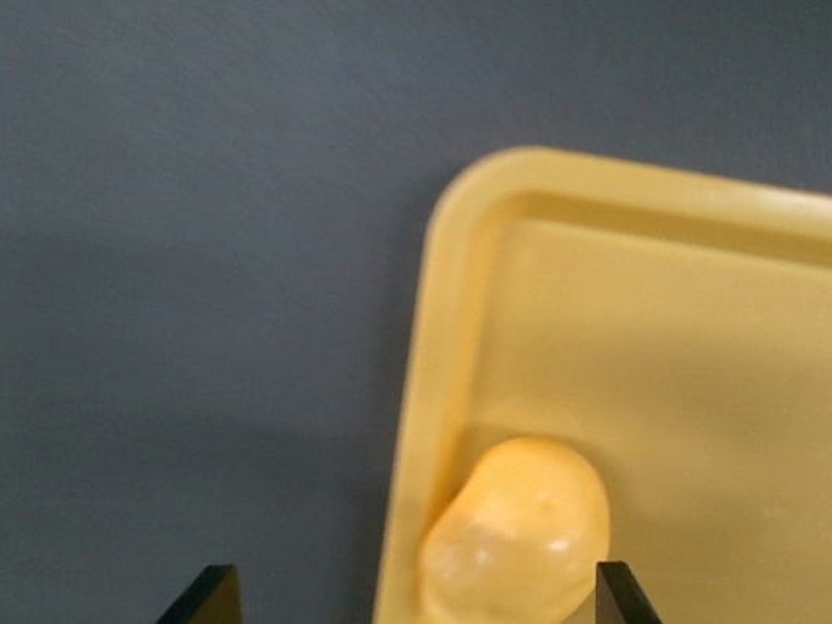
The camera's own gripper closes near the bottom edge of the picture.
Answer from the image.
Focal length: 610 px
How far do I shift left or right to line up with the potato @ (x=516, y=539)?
The lateral shift required before the jaws line up with the potato @ (x=516, y=539) is 3.2cm to the right.

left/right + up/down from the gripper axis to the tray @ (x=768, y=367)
To center the tray @ (x=768, y=367) on the tool axis, the gripper moves 13.8cm to the right and 5.7cm up.

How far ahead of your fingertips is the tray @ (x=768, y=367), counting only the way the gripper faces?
The remaining forward travel before the fingers are even with the tray @ (x=768, y=367) is 9.1cm.

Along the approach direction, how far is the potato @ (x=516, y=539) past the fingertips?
The along-axis distance from the fingertips to the potato @ (x=516, y=539) works out to 5.9cm.

